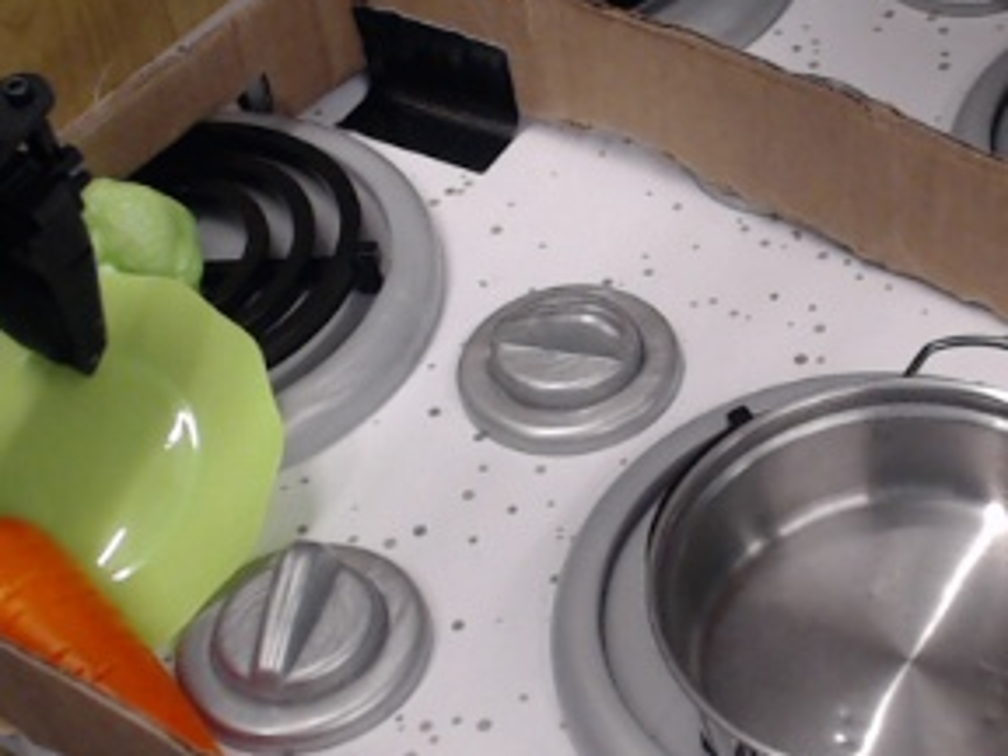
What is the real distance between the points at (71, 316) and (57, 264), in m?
0.017
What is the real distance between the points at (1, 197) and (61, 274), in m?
0.021
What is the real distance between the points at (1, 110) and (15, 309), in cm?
5.4
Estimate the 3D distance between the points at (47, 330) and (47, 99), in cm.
5.8
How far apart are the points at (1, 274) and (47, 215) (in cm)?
2.9
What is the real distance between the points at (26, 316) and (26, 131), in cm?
5.4
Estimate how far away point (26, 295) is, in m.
0.462
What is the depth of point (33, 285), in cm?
45.6
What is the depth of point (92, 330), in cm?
47.2
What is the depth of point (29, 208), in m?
0.441
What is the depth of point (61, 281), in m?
0.454
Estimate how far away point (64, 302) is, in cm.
45.8
